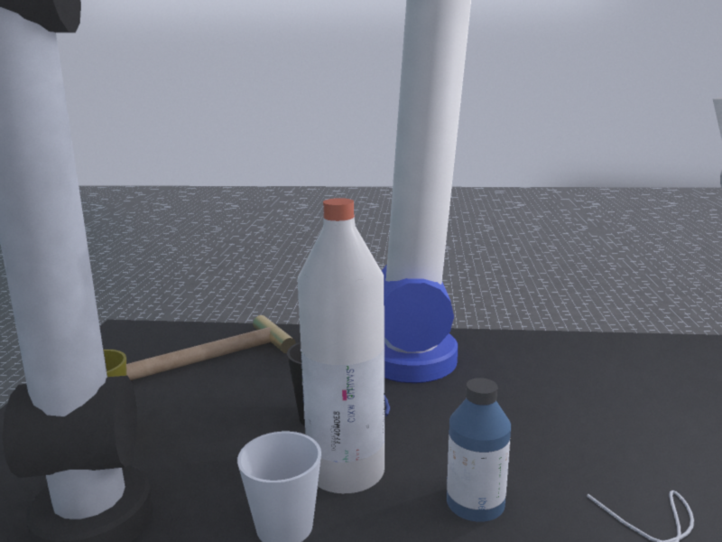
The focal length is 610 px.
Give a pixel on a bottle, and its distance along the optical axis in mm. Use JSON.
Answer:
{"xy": [478, 454], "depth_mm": 592}

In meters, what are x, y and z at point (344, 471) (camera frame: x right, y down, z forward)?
(-0.018, 0.214, 0.651)

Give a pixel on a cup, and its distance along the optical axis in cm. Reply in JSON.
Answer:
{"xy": [281, 499], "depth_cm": 56.0}

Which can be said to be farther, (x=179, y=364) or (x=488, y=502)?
(x=179, y=364)

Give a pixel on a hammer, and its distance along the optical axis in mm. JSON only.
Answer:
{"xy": [214, 350], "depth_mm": 952}

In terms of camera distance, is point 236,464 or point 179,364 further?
point 179,364

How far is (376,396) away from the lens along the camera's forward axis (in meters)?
0.64

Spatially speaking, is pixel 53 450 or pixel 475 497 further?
pixel 475 497

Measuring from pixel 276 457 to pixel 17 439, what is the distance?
23.7 centimetres

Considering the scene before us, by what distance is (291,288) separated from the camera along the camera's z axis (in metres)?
2.96

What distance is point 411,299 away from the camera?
847mm

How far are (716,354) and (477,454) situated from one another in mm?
568

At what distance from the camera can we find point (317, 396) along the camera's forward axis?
0.63m

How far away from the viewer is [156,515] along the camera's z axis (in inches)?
24.94

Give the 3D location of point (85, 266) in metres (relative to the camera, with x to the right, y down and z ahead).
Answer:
(-0.244, -0.004, 0.541)

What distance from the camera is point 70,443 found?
21.42 inches

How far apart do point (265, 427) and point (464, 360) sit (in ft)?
1.08

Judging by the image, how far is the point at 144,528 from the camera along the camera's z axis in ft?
2.02

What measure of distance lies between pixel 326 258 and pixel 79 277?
220mm

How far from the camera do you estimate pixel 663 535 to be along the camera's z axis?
0.60 m
